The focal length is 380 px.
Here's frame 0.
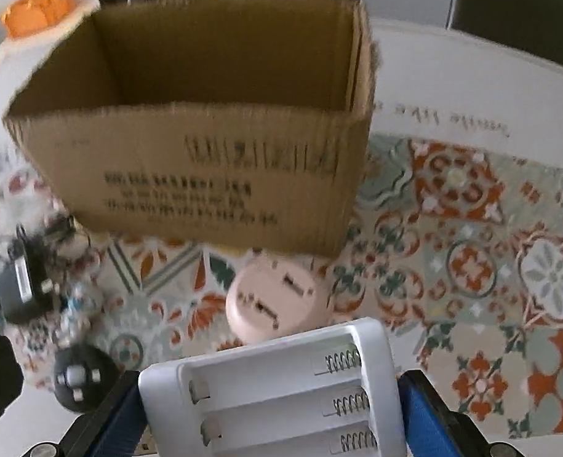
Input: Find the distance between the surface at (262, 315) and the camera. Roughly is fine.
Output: ~24 cm
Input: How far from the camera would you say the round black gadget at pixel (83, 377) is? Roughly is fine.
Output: ~23 cm
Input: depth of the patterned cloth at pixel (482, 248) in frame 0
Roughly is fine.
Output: ~31 cm
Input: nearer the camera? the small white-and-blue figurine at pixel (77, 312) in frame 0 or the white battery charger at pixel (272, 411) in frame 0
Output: The white battery charger
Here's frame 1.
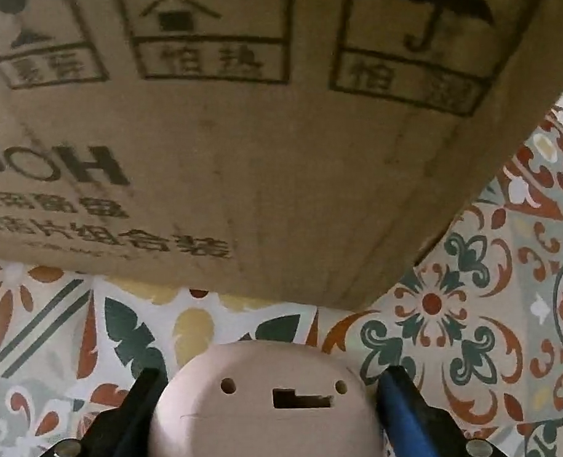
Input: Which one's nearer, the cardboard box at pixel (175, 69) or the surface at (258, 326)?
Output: The cardboard box at pixel (175, 69)
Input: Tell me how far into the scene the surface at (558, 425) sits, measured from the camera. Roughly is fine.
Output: ~12 cm
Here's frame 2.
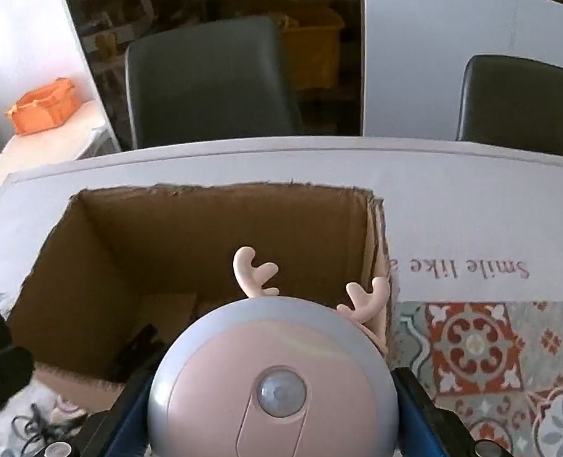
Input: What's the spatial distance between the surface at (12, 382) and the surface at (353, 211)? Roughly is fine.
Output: ~22 cm
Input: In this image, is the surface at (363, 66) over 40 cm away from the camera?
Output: Yes
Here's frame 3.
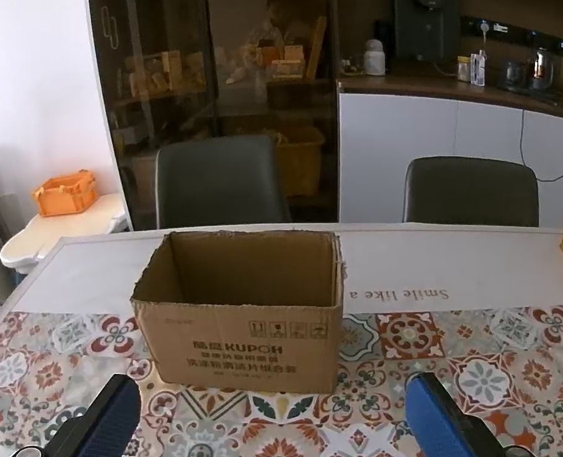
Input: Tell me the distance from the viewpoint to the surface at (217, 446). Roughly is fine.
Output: ~38 cm
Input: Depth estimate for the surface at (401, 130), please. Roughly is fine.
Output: ~117 cm
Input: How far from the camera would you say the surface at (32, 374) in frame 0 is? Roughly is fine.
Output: ~25 cm
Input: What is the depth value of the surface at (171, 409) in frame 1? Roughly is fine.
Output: ~8 cm
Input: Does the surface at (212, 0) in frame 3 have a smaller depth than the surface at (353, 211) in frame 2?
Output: No
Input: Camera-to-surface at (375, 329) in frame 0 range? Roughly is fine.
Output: ~10 cm
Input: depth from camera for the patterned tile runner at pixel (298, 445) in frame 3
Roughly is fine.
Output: ~38 cm
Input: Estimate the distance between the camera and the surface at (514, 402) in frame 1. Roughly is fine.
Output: ~12 cm
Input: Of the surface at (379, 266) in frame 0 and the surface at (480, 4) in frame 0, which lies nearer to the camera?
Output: The surface at (379, 266) in frame 0
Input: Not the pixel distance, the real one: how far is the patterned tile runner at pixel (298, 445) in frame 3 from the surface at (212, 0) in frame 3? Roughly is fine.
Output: ~132 cm
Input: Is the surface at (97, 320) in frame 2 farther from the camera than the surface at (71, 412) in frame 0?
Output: Yes
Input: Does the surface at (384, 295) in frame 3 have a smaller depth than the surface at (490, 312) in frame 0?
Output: No
